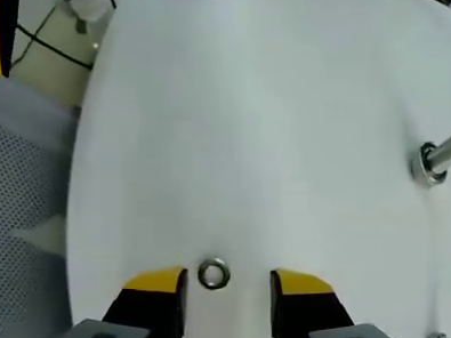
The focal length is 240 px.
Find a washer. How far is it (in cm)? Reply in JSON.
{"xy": [212, 275], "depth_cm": 13.1}
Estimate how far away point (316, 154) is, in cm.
15.6
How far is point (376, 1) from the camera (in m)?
0.241
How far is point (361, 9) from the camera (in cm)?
22.8
